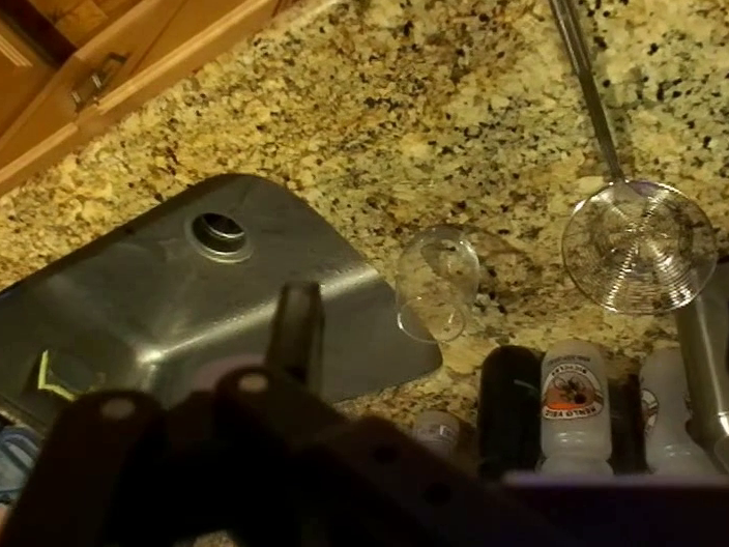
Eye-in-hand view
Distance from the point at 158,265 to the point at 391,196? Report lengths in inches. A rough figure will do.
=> 26 in.
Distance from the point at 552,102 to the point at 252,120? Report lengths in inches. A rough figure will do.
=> 11 in.
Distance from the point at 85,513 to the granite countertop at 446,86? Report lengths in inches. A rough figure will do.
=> 24 in.
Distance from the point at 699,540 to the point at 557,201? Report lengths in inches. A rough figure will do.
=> 27 in.
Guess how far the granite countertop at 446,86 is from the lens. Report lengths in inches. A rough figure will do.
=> 26 in.
